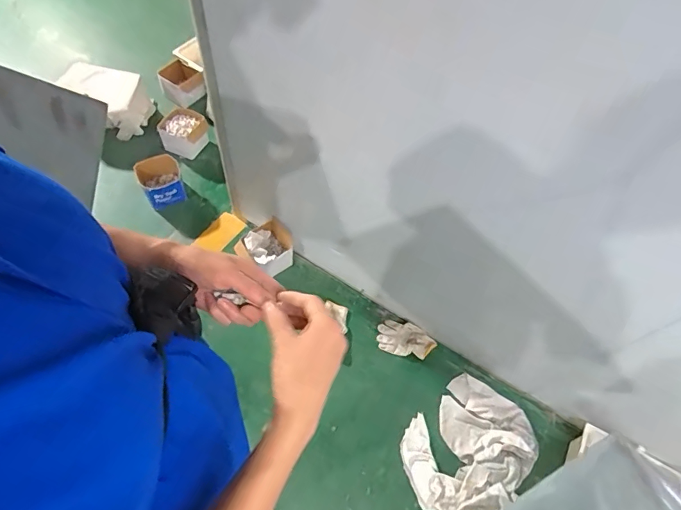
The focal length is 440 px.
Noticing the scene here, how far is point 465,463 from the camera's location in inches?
49.45

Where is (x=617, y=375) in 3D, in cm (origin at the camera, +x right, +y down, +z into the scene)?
(66.7, 29.1, 106.3)

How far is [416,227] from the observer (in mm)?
1080

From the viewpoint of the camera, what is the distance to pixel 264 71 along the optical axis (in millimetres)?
932

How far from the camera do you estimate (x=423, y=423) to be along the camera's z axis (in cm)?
130.5

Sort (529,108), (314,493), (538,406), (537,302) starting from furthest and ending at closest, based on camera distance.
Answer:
(538,406), (314,493), (537,302), (529,108)

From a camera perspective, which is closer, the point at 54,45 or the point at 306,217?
the point at 306,217

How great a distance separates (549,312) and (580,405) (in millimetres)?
384

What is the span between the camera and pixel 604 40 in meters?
0.498

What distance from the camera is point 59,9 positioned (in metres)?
2.069

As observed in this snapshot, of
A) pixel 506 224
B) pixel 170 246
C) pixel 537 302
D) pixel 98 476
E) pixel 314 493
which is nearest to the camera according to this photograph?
pixel 98 476

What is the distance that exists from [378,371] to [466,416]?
0.293m

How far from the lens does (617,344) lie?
979 mm

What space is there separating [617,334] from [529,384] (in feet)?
1.401

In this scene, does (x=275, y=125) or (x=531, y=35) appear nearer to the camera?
(x=531, y=35)

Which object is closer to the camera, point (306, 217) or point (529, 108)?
point (529, 108)

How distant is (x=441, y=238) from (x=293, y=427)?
2.499ft

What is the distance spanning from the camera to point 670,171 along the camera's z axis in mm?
617

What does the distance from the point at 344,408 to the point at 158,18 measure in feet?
6.479

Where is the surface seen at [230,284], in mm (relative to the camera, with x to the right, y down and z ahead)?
(-114, 30, 456)

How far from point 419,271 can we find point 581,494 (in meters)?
0.749

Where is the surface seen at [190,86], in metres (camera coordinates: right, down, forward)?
(-0.612, -0.685, 1.799)

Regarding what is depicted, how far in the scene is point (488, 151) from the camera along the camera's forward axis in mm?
759
